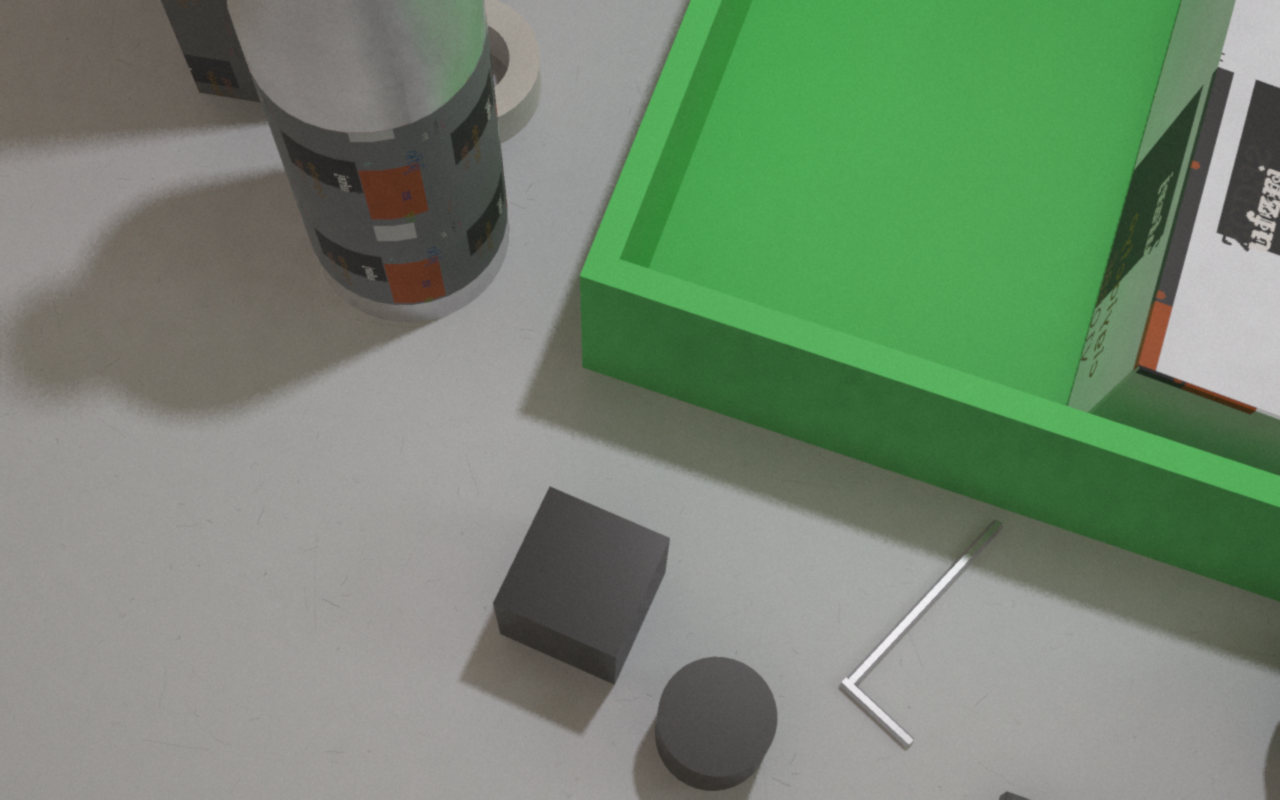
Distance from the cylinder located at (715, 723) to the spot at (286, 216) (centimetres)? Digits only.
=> 23.9
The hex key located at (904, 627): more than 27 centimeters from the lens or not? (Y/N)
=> Y
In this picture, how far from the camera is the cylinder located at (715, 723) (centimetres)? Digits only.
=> 52.4
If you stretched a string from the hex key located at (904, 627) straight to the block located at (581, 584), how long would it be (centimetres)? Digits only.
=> 11.2
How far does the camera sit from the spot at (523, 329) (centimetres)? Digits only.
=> 60.1
